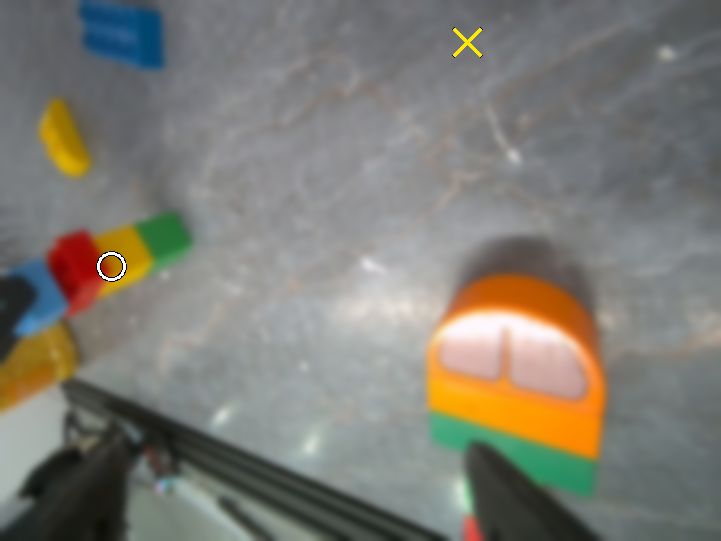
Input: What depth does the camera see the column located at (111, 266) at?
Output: 20.8 cm
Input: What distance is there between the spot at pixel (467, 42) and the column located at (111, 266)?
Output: 23.2 cm
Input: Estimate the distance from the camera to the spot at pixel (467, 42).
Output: 15.1 cm
